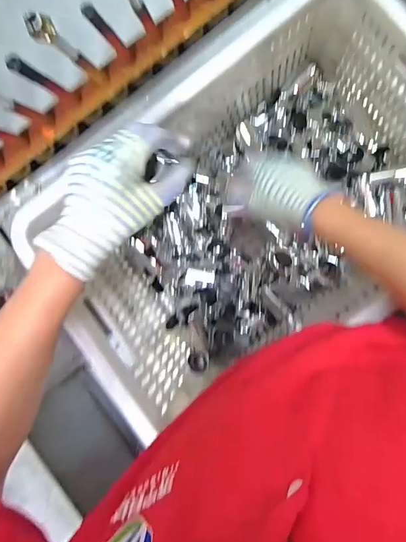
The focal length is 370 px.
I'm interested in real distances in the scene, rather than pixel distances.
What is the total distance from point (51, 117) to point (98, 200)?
0.299 m

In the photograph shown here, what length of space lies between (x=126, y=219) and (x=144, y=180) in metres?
0.041

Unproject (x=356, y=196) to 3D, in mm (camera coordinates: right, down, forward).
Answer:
(265, -130, 601)

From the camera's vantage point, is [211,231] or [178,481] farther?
[211,231]

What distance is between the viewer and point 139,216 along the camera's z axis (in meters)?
0.361

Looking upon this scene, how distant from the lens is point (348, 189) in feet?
1.999

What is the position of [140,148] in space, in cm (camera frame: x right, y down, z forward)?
(-5.7, -11.4, 33.2)

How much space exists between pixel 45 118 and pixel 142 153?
0.982 ft

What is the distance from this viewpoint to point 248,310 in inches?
25.36

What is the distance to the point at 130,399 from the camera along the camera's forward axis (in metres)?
0.471

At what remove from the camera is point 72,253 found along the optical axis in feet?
1.153

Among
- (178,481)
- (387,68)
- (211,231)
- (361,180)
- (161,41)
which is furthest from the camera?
(211,231)

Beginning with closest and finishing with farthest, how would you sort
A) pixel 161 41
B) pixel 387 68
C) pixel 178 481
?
pixel 178 481, pixel 387 68, pixel 161 41

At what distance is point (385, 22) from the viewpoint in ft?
1.209

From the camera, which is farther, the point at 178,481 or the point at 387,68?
the point at 387,68

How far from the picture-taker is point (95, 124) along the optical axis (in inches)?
22.31

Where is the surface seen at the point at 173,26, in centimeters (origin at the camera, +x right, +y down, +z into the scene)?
(-4.5, -35.9, 49.3)

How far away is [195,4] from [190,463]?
55.0 cm

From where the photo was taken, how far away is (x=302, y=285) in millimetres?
645

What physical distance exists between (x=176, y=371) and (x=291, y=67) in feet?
1.671

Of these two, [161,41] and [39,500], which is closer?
[161,41]

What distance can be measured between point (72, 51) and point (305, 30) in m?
0.307

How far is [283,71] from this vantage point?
52.2cm
